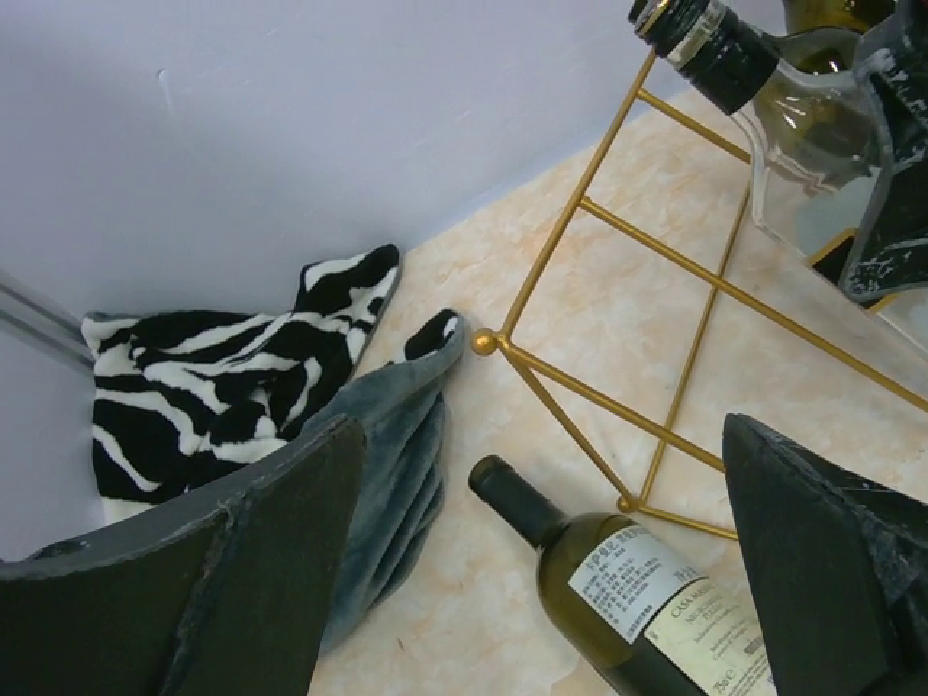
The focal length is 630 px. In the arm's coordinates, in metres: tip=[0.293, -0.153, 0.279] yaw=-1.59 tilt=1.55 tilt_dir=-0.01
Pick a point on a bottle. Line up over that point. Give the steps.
Bottle: pixel (656, 627)
Where the gripper would land: (707, 631)
Gap right in the picture ≈ -0.023 m
Gap up in the picture ≈ 0.004 m
Picture right, in the arm's axes = (cos(yaw), sin(yaw)) = (cos(-1.59), sin(-1.59)) = (-0.019, -1.000)
Picture up, in the arm's axes = (-sin(yaw), cos(yaw)) = (1.000, -0.019)
Move = gap right * picture right + gap up * picture up = -0.023 * (-0.019, -1.000) + 0.004 * (1.000, -0.019) = (0.004, 0.023) m
Target = tip + move = (0.293, -0.153) + (0.004, 0.023) = (0.297, -0.130) m
Distance to move = sqrt(0.004^2 + 0.023^2) = 0.023 m
Lined up before the move (within 0.02 m)? 0.023 >= 0.02, so no
